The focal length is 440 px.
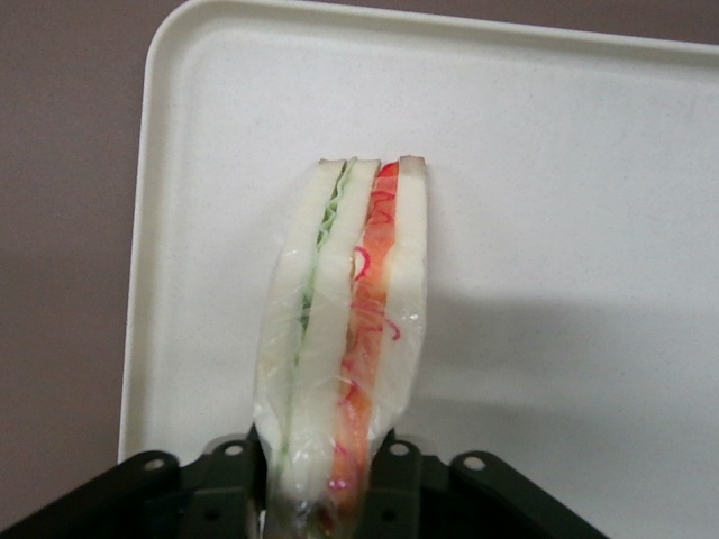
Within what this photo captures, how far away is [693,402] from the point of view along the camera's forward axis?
194 mm

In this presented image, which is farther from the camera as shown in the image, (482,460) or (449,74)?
(449,74)

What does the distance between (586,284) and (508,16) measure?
0.397 ft

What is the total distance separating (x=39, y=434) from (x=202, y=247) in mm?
134

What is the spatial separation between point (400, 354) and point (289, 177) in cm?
10.6

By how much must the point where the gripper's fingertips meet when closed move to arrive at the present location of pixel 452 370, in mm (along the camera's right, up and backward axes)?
(53, 9, -37)

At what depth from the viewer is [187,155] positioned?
199 millimetres

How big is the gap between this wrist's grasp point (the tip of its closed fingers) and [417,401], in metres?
0.055

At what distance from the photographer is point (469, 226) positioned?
7.62 inches

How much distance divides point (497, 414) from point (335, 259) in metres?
0.118

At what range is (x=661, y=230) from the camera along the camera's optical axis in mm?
188

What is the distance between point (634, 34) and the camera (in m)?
0.181

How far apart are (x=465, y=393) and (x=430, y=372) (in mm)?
19

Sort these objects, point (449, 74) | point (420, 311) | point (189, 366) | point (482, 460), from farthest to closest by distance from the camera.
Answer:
point (189, 366), point (449, 74), point (420, 311), point (482, 460)

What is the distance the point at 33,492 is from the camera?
0.745 ft

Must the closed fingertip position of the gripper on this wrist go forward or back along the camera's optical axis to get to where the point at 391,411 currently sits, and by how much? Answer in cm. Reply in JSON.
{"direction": "back", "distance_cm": 4.2}

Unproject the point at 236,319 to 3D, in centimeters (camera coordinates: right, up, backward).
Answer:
(-6.0, -2.1, -20.6)

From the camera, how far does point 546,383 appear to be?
198 mm

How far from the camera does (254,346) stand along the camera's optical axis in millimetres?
206

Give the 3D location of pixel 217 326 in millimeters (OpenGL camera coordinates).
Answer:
(-69, -24, -207)

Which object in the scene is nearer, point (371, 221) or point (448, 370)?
point (371, 221)

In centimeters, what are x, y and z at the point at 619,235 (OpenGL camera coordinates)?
(11.2, 1.8, -18.9)

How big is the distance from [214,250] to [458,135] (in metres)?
0.123

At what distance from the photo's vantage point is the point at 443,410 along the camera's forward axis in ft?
0.666

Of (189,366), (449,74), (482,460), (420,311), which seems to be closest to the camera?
(482,460)

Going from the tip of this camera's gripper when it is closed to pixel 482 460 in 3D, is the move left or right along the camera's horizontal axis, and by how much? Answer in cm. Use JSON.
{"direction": "right", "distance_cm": 4.2}
